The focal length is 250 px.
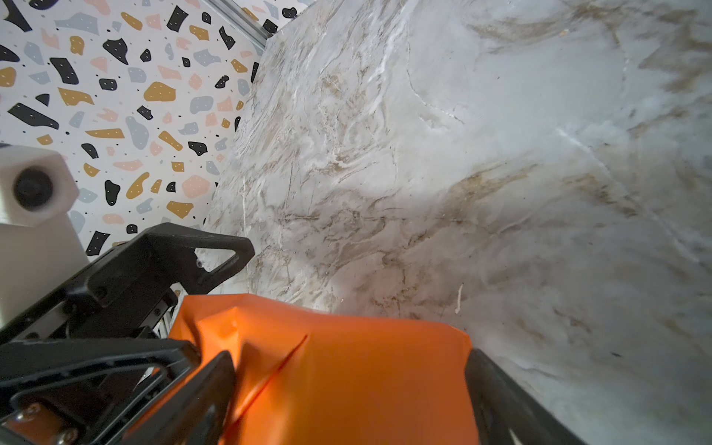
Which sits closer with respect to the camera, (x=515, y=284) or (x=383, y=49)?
(x=515, y=284)

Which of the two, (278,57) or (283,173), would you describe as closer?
(283,173)

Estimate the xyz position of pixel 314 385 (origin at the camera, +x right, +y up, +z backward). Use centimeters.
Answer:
(-1.1, -4.7, -7.6)

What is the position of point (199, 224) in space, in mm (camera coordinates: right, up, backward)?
(-404, -10, -666)

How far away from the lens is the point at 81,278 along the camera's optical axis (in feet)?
0.500

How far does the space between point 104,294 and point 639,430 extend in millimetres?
286

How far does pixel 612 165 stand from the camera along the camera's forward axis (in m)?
0.133

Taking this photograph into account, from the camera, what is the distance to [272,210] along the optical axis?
0.383 metres

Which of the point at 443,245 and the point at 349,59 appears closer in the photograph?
the point at 443,245

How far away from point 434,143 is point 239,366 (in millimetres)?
201

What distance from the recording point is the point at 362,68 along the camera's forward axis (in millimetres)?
317

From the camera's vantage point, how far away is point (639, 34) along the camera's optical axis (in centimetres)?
14.0

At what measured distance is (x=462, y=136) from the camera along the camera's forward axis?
0.198 metres

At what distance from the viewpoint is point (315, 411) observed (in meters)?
0.075

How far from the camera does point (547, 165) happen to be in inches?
6.05

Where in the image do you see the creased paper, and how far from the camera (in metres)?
(347, 384), 0.084 metres

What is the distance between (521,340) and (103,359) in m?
0.206

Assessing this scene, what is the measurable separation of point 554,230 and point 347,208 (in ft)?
0.569
